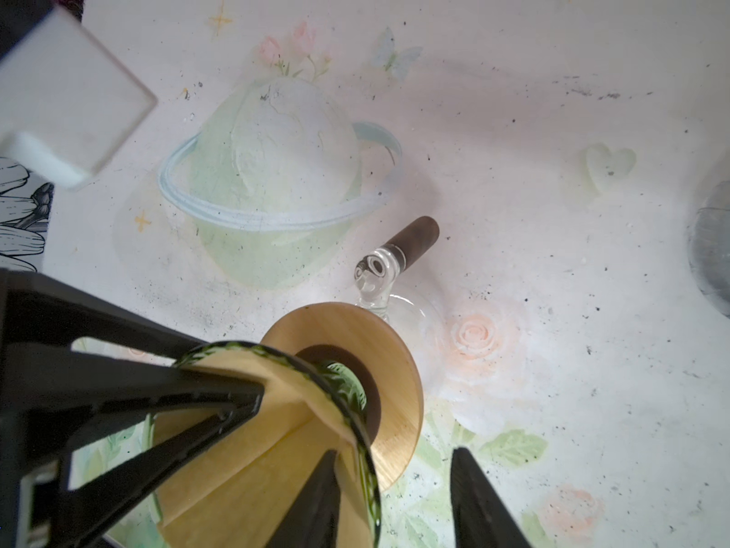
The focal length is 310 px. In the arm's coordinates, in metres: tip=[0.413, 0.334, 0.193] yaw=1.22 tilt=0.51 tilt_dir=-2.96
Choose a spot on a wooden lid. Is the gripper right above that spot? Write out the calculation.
Wooden lid: at (326, 324)
Where the gripper would land: (425, 395)
Error right in the image: about -0.051 m
Error up in the image: about 0.032 m
Image right, in the arm's axes = (cos(yaw), sin(yaw)) = (cos(1.22), sin(1.22)) = (0.344, 0.939)
Image up, in the arm's axes = (-sin(yaw), cos(yaw)) = (-0.939, 0.344)
Move = error right * image right + error up * image up = -0.051 * (0.344, 0.939) + 0.032 * (-0.939, 0.344) = (-0.048, -0.037) m
New position = tip + move = (0.413, 0.334) + (-0.048, -0.037) = (0.365, 0.297) m
Distance to move = sqrt((-0.048)^2 + (-0.037)^2) = 0.061 m
Lined up (within 0.02 m)? 0.061 >= 0.02, so no
